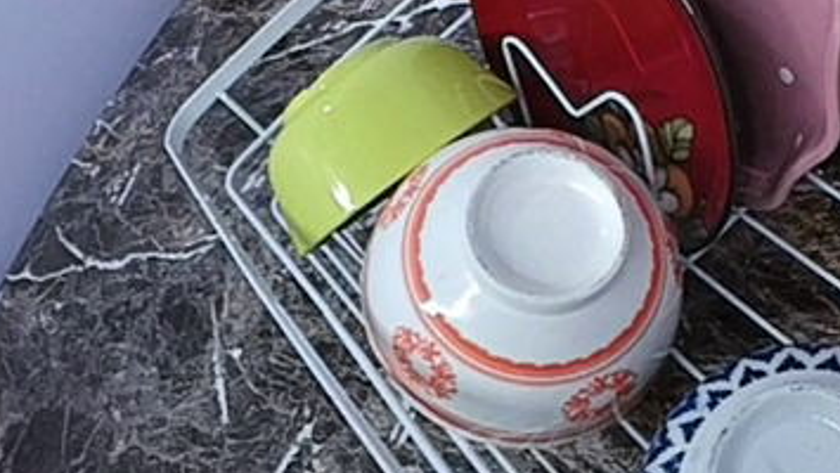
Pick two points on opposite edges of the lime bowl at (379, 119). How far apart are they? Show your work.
Physical size ~ 9.4 cm
Edge pixels: (273, 192), (469, 52)
Apparent size = sqrt((469 - 273)**2 + (192 - 52)**2) = 241 px
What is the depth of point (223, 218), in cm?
46.4
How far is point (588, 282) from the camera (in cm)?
22.7
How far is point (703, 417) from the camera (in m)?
0.222
